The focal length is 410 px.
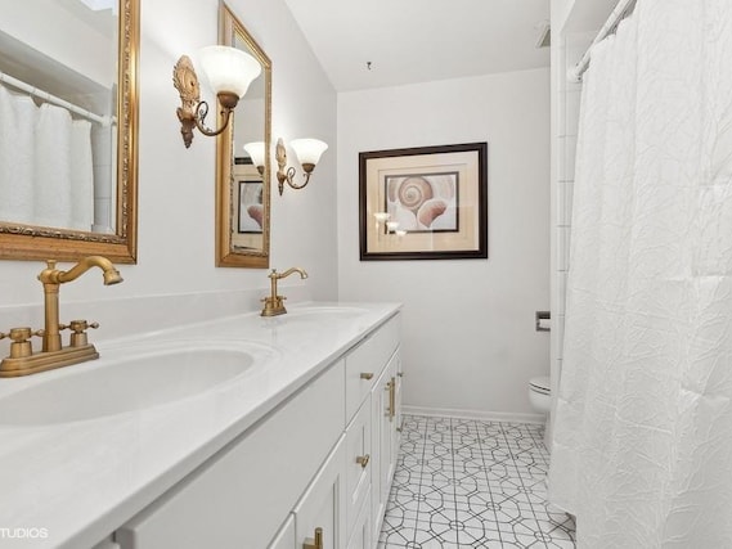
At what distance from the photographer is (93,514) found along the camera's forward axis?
0.25m

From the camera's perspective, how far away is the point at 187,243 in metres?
1.24

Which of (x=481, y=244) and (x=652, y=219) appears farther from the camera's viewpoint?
(x=481, y=244)

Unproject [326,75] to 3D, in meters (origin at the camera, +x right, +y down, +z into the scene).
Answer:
(-0.27, -1.33, 2.71)

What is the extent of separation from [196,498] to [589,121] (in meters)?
1.65

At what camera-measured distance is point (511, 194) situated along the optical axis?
8.85 feet

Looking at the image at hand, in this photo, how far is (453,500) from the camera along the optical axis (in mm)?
1786

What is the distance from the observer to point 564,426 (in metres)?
1.54

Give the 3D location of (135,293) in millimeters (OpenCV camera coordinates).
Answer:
(-592, 50, 1020)

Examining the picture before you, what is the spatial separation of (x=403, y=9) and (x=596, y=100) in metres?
1.13

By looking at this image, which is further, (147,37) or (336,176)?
(336,176)

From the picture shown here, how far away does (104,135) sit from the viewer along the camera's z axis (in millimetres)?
932

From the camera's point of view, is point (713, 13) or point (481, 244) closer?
point (713, 13)

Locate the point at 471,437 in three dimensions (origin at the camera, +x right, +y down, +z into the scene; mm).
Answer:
(632, 985, 2481)

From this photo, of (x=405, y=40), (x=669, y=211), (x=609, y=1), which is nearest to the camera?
(x=669, y=211)

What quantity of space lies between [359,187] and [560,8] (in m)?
1.52

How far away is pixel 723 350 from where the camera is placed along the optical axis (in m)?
0.84

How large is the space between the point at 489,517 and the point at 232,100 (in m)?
1.81

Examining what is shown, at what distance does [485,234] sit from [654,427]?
177 centimetres

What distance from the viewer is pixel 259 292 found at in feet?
5.48

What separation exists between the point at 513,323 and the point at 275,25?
7.19ft

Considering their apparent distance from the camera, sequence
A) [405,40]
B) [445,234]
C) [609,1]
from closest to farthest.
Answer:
[609,1]
[405,40]
[445,234]

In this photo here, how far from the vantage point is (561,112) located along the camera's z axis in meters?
1.85
